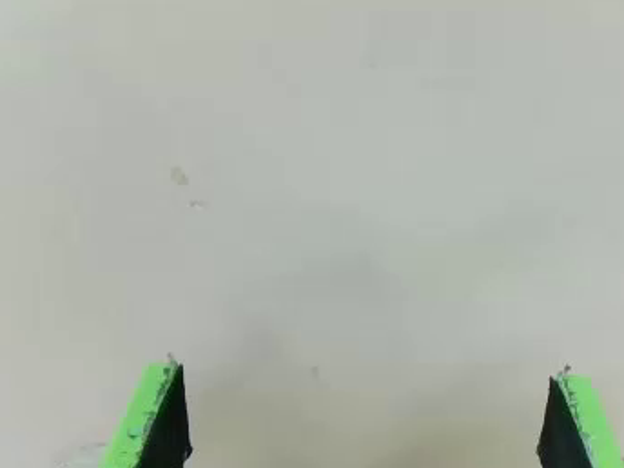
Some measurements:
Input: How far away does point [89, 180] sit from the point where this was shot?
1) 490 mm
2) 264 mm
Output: 2)
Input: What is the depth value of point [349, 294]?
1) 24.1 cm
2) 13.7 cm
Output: 1)
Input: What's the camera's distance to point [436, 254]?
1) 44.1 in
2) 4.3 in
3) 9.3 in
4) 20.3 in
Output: 3)
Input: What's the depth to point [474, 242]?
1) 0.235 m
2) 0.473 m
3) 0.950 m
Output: 1)
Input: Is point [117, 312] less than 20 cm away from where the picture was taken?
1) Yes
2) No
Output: 2)
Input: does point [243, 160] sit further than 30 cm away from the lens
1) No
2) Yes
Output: 1)
